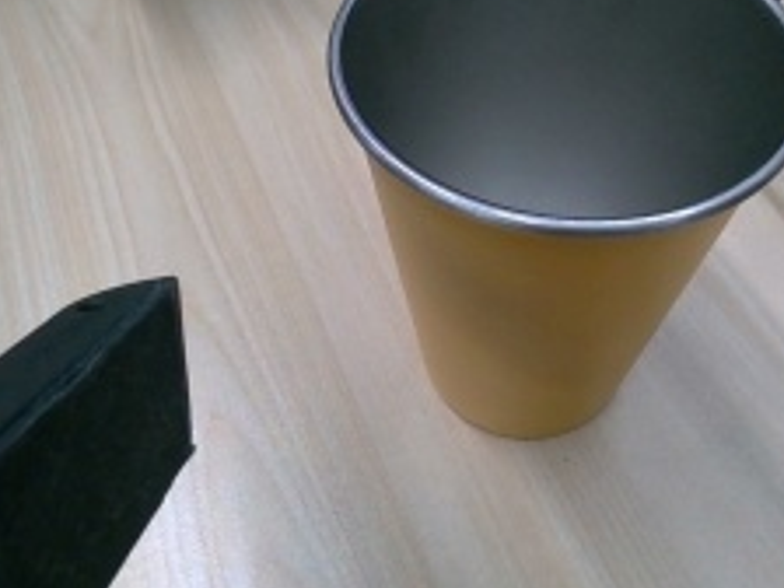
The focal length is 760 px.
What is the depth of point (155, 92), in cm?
28.6
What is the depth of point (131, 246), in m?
0.24
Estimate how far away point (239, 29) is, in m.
0.31
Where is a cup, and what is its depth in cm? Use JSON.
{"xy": [575, 85], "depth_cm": 18.8}
